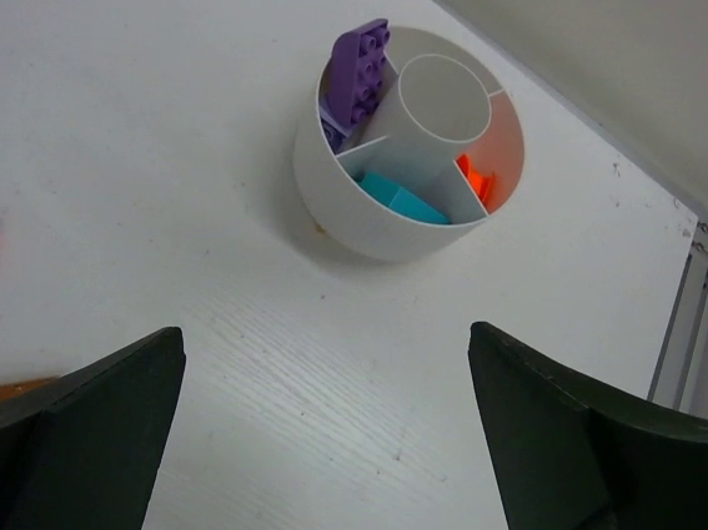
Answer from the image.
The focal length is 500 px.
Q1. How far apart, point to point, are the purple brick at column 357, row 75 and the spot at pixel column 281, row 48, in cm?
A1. ~14 centimeters

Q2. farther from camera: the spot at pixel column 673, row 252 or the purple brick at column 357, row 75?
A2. The spot at pixel column 673, row 252

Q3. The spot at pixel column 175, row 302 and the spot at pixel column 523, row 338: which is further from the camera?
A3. The spot at pixel column 523, row 338

